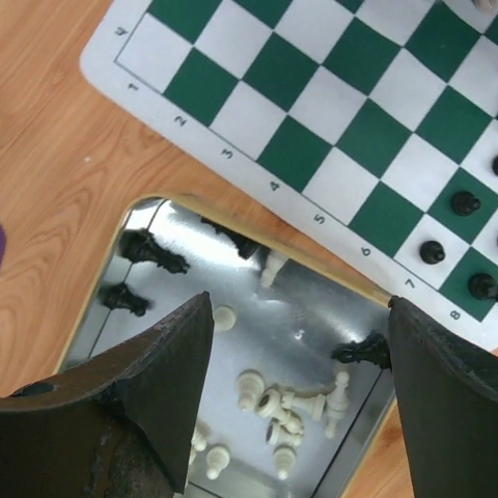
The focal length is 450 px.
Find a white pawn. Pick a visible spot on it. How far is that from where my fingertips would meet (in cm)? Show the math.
Where the fingertips would meet: at (300, 306), depth ~ 14.9 cm
White pawn: at (337, 399), depth ~ 29.1 cm
Forward = object depth - fingertip depth = 29.1 - 14.9 = 14.2 cm
Right of the fingertips ~ 2.3 cm
Down from the fingertips ~ 7.8 cm
Distance = sqrt(forward**2 + right**2 + down**2) = sqrt(14.2**2 + 2.3**2 + 7.8**2) = 16.4 cm
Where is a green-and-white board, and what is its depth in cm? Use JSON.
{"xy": [331, 99], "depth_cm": 28.8}
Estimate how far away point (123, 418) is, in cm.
7.4
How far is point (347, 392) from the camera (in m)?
0.302
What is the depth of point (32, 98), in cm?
29.2
